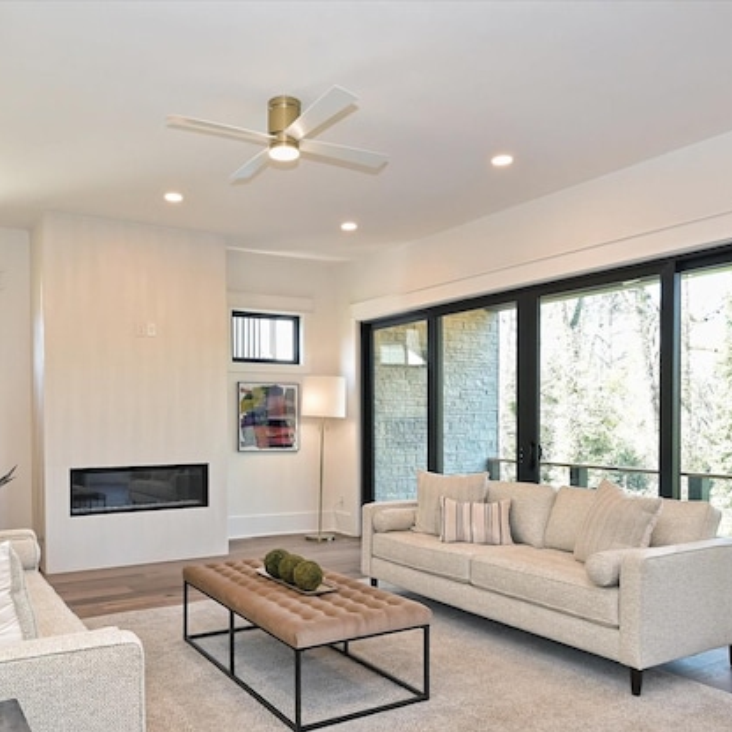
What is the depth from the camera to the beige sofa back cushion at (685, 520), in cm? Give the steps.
Edges: (654, 524), (720, 524)
True size across the line of sight ≈ 34.1 cm
Size in the image = 720 - 654 = 66 px
Focal length ≈ 700 px
Distance from the camera = focal length * true size / size in the image = 700 * 34.1 / 66 = 361.7 cm
